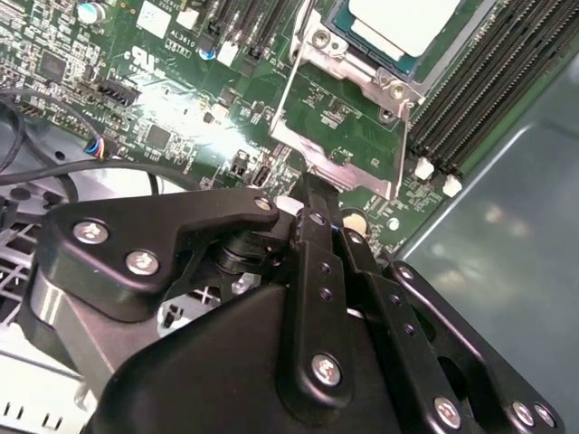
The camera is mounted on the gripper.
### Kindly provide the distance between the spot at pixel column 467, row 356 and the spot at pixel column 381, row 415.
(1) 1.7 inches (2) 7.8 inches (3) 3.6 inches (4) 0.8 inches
(1)

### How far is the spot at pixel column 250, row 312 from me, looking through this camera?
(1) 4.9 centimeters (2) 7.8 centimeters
(2)

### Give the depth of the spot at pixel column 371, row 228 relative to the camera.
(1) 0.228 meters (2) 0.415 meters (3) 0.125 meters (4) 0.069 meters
(1)

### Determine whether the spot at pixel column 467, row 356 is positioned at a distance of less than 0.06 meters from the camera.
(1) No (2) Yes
(1)

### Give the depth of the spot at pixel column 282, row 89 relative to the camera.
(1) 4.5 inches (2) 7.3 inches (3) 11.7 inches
(2)

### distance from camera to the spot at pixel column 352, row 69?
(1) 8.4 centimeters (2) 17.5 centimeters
(2)

